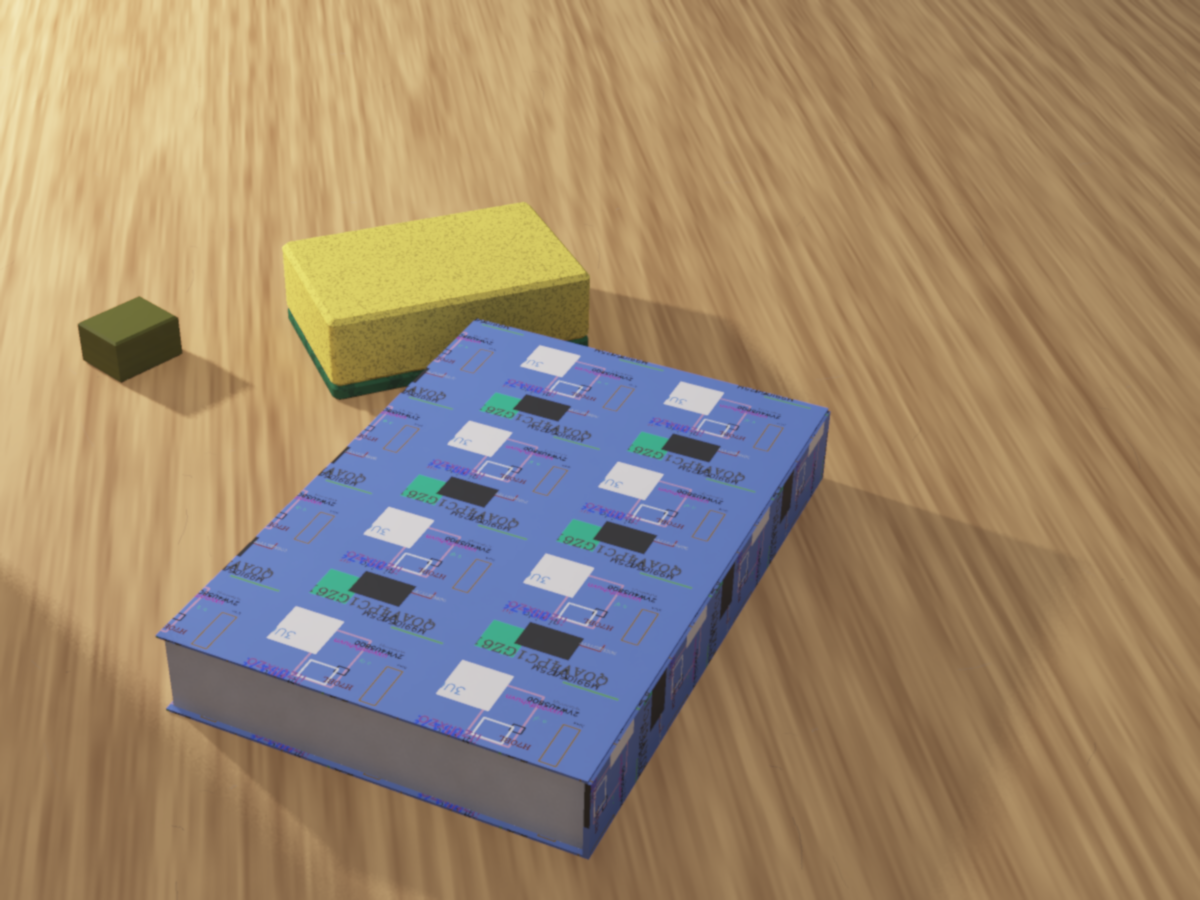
distance from camera to the sponge at pixel [427, 292]? Use m. No need to be exact. Return JSON. Answer: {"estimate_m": 0.73}
Assess if the book at pixel [505, 581] is at a larger distance from the camera than the block at pixel [130, 339]. Return JSON. Answer: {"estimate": false}
Tell me the distance from the viewpoint to the spot at [827, 734]. Use m. No need to be exact. Return JSON. Answer: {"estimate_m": 0.58}
How much greater is the camera distance to the spot at [1083, 538] than to the spot at [220, 617]? Use m. No need to be exact. Return JSON. Answer: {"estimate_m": 0.10}
